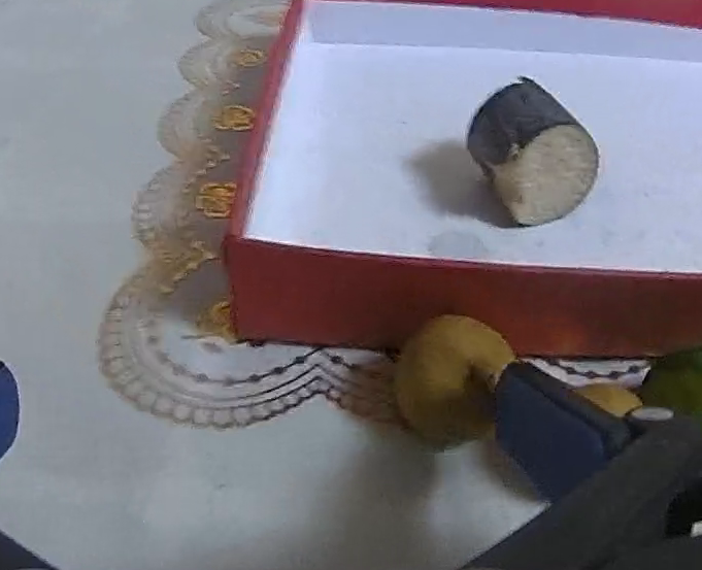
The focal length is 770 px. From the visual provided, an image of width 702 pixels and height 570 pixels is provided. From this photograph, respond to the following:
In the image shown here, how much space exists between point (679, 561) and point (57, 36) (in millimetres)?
350

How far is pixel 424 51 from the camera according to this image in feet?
1.033

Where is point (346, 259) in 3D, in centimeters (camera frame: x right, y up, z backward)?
(-0.1, 0.6, -17.2)

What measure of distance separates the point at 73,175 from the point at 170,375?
100mm

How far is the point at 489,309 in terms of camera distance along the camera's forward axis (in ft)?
0.588

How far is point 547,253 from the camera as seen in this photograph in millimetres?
221

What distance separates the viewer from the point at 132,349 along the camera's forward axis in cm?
19.2

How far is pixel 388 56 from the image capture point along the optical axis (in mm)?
311

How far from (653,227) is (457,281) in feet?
0.309

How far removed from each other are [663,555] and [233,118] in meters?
0.241

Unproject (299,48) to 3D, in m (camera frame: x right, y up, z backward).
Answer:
(-0.020, 0.094, -0.296)

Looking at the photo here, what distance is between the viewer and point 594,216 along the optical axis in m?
0.235

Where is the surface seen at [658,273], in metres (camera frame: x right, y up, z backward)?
(0.071, 0.001, -0.168)

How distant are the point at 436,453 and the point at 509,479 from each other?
0.059 feet

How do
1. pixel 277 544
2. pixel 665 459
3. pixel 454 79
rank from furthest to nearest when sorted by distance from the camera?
pixel 454 79
pixel 277 544
pixel 665 459

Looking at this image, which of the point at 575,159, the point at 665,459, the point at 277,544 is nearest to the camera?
the point at 665,459

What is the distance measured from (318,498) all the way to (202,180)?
126 millimetres

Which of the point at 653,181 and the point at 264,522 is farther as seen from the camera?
the point at 653,181

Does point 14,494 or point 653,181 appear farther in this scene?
point 653,181

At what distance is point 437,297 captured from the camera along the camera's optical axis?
178mm

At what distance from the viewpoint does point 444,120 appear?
27.6cm

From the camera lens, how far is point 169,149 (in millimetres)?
263

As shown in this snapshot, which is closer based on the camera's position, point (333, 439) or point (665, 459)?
point (665, 459)
